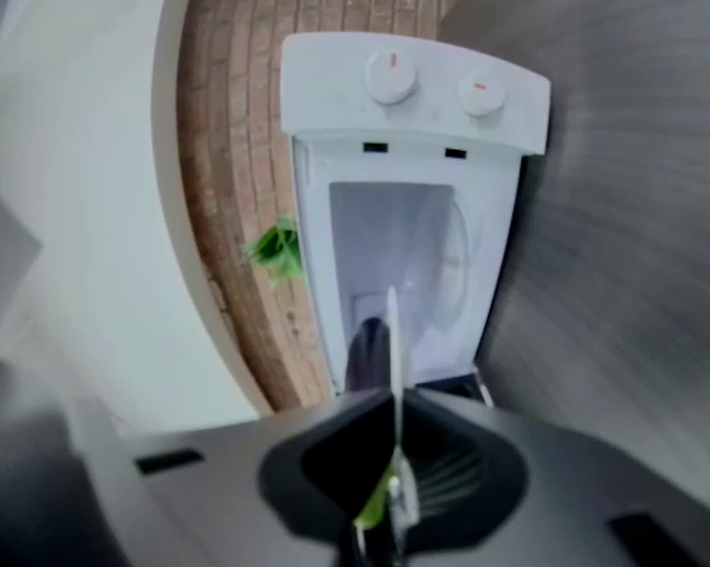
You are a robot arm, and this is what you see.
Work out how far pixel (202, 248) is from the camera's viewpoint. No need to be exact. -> 0.63 m.
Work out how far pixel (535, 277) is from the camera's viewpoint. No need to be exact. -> 0.20 m.
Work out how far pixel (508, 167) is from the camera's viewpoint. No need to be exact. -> 0.18 m.
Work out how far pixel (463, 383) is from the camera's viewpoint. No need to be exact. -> 0.31 m.
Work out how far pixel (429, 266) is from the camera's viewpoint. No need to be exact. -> 0.43 m.
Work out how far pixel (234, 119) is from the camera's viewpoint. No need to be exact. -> 0.47 m.
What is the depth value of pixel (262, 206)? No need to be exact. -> 0.58 m.
